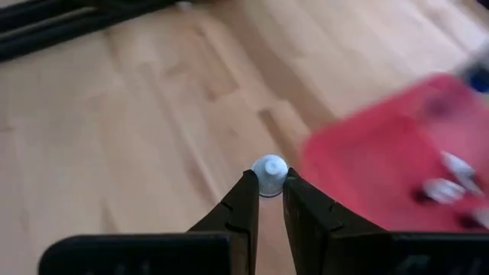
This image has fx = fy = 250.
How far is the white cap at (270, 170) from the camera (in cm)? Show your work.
Real span ≈ 1.7 cm
Opposite edges: (265, 156), (278, 194)
Span in pixels = √((278 - 265)² + (194 - 156)²) = 40 px
Distance from the camera = focal length · real span / span in pixels = 250 · 1.7 / 40 = 10.6 cm
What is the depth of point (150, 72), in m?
0.324
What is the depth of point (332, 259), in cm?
5.6
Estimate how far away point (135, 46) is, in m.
0.340
